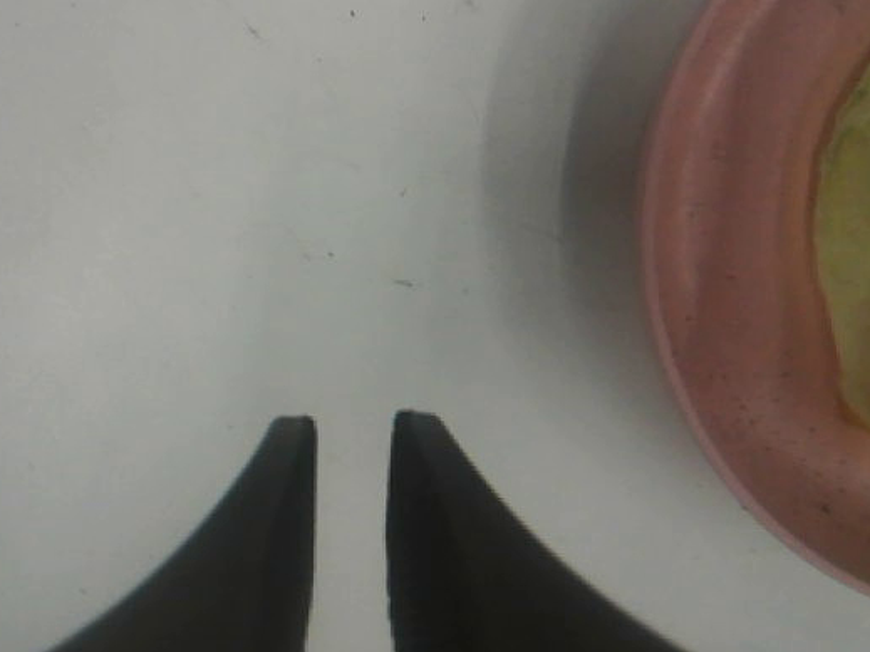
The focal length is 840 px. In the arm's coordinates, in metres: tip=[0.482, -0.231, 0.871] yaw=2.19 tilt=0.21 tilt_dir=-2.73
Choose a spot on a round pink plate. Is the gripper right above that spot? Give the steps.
Round pink plate: pixel (792, 27)
Spot straight below the gripper: (321, 301)
Offset right in the image ~ 0.133 m
Offset up in the image ~ 0.080 m
Image right, in the arm's axes = (cos(yaw), sin(yaw)) = (cos(2.19), sin(2.19)) = (-0.580, 0.814)
Image up, in the arm's axes = (-sin(yaw), cos(yaw)) = (-0.814, -0.580)
Move = offset right * image right + offset up * image up = 0.133 * (-0.580, 0.814) + 0.080 * (-0.814, -0.580) = (-0.142, 0.062) m
Goal = tip + move = (0.482, -0.231) + (-0.142, 0.062) = (0.340, -0.169) m
Length of the move = sqrt((-0.142)**2 + 0.062**2) = 0.155 m
Lined up (within 0.02 m)? 0.155 >= 0.02, so no
